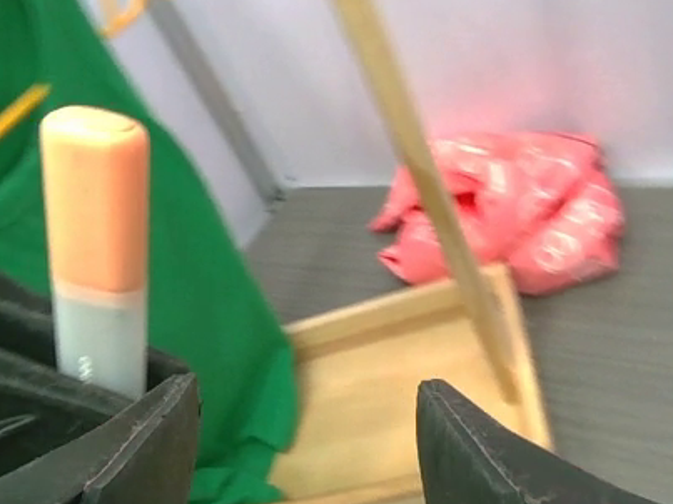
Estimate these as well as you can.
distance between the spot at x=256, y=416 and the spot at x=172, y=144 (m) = 0.283
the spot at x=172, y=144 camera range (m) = 0.557
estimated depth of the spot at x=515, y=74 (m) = 0.757
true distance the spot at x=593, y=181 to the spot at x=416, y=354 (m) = 0.259
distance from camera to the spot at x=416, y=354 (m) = 0.678
